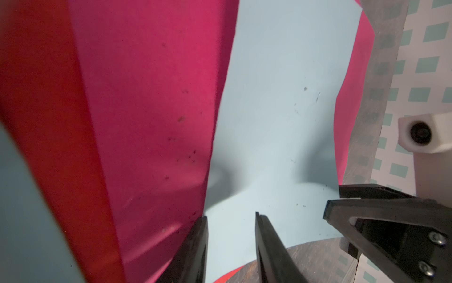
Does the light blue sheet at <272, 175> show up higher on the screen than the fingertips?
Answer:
yes
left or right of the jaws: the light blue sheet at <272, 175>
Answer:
right
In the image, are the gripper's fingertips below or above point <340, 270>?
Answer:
above
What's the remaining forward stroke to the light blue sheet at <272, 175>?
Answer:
~3.4 cm
